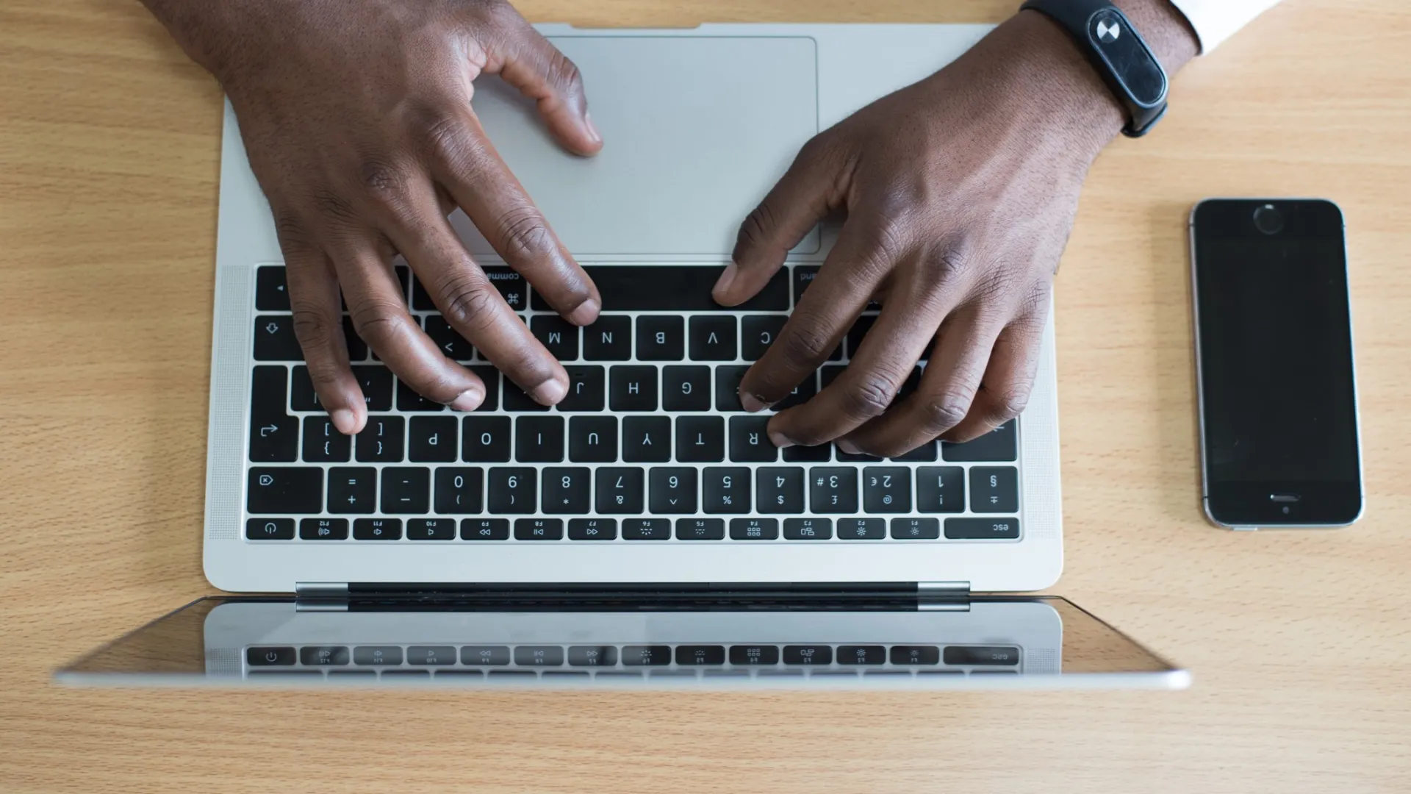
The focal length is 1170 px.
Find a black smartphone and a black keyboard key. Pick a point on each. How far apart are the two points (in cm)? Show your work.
Black smartphone: pixel (1276, 365), depth ≈ 42.3 cm
Black keyboard key: pixel (672, 290), depth ≈ 42.0 cm
Gap in the image plane ≈ 21.9 cm
Depth gap = 42.3 - 42.0 = 0.3 cm
Straight-line distance = √(gap in the image plane² + depth gap²) = √(21.9² + 0.3²) = 21.9 cm
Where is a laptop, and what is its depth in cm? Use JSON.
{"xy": [627, 440], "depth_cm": 41.3}
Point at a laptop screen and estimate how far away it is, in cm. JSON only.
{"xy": [625, 648], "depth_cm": 35.2}
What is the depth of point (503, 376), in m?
0.415
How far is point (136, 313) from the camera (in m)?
0.430
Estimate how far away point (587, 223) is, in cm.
42.3
